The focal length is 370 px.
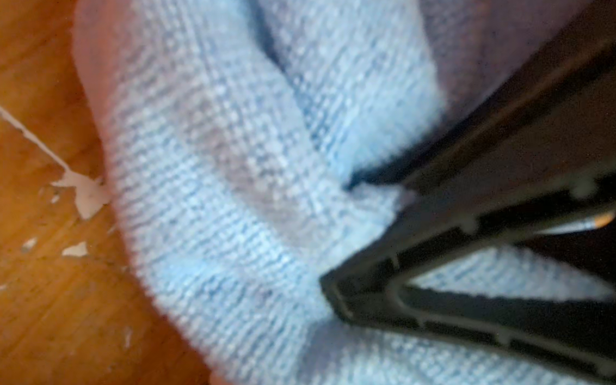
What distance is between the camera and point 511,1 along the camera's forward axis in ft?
0.277

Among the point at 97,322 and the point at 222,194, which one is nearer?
the point at 222,194

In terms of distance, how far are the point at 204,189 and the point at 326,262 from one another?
2.5 cm

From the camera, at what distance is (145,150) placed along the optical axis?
0.061 metres

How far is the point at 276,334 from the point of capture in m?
0.071

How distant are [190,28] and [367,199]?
40 mm

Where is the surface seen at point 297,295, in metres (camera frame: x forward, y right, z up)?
(0.072, -0.002, -0.019)

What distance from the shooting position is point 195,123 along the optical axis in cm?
6.0

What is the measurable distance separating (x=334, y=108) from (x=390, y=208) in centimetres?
1.9

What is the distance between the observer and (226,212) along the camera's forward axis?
65 millimetres

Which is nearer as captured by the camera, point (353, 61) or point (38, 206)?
point (353, 61)

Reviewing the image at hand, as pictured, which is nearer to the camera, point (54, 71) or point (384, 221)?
point (384, 221)

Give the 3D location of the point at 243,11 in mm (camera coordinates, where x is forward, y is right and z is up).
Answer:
(63, -11, 29)

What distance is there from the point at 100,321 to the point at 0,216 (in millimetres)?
34

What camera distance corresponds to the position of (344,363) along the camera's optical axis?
0.071m

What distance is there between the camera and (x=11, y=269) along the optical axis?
3.15 inches

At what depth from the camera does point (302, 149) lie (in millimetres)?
61

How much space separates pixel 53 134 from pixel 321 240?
0.245 ft

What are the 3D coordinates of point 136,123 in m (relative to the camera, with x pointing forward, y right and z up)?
(0.060, -0.030, 0.011)

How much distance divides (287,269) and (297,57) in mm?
36

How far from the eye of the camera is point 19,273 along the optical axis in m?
0.080
